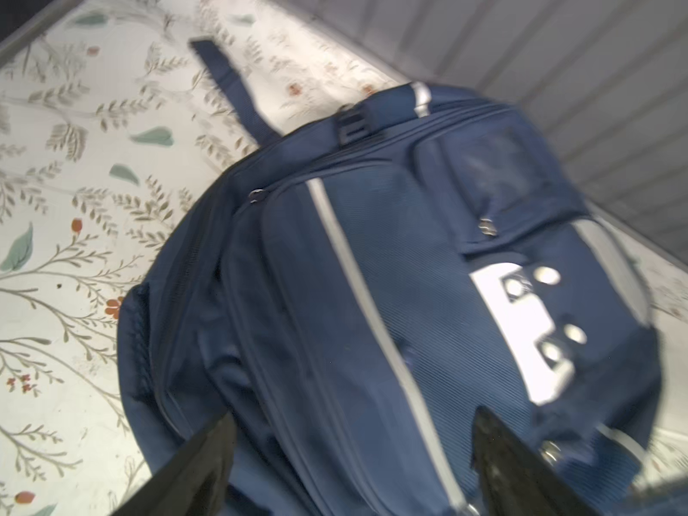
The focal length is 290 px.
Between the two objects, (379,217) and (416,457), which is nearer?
(416,457)

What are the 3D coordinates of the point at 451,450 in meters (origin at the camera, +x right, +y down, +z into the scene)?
(0.071, 0.119, 0.189)

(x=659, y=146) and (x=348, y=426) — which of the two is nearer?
(x=348, y=426)

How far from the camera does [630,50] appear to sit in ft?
0.98

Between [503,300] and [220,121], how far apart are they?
29.8cm

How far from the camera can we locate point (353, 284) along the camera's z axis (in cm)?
21.2

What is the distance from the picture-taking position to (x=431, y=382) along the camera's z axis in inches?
7.99

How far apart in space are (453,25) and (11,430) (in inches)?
19.69

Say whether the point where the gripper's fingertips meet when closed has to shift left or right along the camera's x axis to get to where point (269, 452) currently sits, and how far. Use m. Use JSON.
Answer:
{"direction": "left", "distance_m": 0.043}

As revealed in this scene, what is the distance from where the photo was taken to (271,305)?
190 mm

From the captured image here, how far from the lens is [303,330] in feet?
0.62

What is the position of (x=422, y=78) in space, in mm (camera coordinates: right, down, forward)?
(109, -232, 396)

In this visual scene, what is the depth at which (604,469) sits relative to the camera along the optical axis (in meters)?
0.23

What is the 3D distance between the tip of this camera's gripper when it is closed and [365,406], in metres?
0.10

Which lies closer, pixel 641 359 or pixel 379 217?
pixel 379 217

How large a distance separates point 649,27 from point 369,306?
1.259ft

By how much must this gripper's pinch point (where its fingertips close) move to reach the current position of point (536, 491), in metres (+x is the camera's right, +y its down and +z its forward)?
(0.038, -0.006, -0.036)

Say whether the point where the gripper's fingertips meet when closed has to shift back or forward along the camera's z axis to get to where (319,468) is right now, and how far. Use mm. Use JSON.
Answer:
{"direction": "forward", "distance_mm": 70}

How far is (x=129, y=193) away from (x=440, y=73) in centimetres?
38.2

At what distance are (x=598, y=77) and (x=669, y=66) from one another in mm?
58

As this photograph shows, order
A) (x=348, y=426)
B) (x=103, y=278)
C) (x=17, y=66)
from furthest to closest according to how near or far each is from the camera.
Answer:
(x=17, y=66) > (x=103, y=278) > (x=348, y=426)

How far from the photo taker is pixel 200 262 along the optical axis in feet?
0.60

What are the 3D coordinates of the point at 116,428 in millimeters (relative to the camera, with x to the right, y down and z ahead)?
(-143, 100, 186)

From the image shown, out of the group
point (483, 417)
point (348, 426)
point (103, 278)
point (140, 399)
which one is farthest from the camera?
point (103, 278)

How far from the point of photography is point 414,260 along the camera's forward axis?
0.24m
